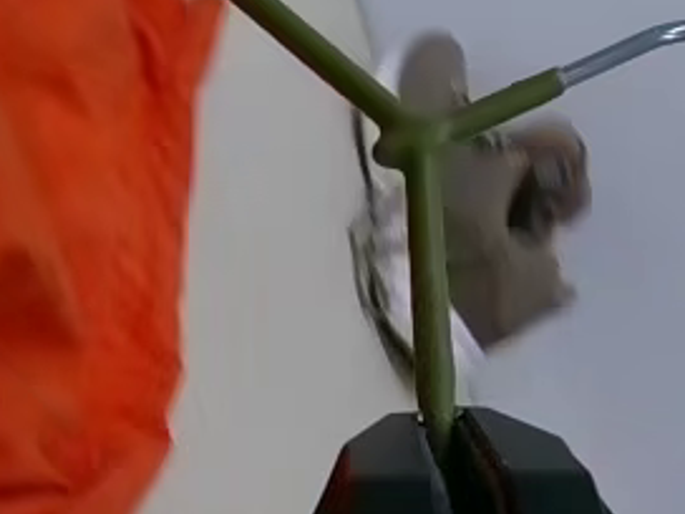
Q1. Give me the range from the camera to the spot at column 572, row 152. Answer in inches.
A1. It's 23.3 in away.

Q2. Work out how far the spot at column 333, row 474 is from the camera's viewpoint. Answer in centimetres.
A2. Maybe 8.0 cm.

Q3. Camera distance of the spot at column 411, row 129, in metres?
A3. Around 0.108 m.

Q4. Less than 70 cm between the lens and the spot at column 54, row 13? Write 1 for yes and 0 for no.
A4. 1

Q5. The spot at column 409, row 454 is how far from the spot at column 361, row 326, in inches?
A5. roughly 19.5 in

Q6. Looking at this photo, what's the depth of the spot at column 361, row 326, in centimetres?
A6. About 57.5 cm from the camera.

